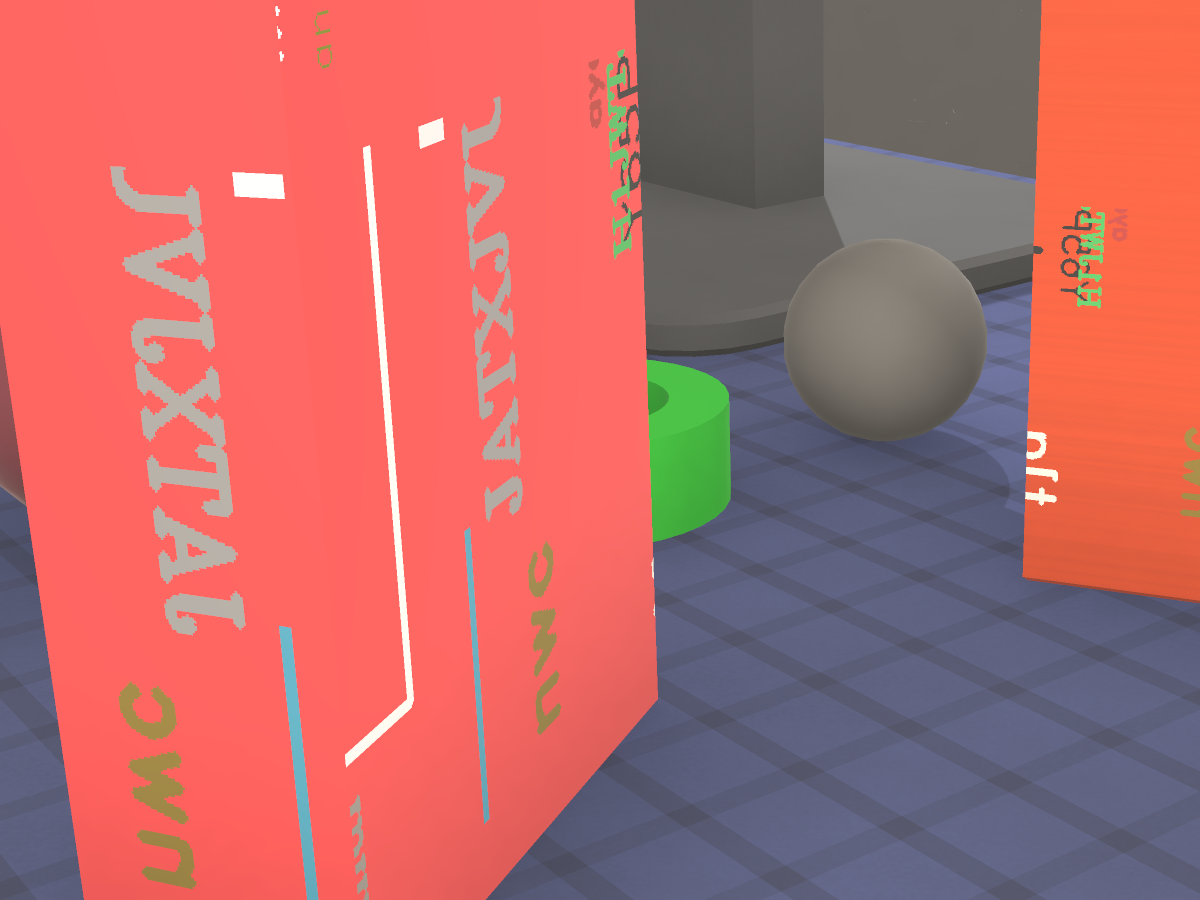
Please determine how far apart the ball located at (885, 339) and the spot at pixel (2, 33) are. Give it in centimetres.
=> 21.2
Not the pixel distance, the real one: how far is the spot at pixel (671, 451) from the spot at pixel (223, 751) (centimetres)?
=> 14.8
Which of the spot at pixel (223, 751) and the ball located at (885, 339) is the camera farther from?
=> ball located at (885, 339)
